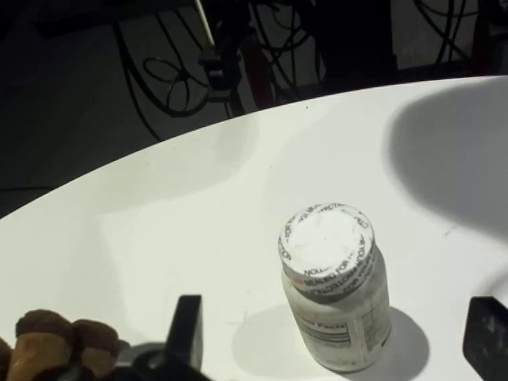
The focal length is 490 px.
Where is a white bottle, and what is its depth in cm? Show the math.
Position in the image: (338, 312)
Edges: (288, 303), (385, 272)
Size in the image = sqrt((385 - 288)^2 + (303 - 272)^2) = 102 px
Physical size: about 4.4 cm
Distance = focal length * physical size / size in the image = 490 * 4.4 / 102 = 21.1 cm
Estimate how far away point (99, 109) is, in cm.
187.4
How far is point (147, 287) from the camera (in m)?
0.333
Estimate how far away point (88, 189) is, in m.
0.421
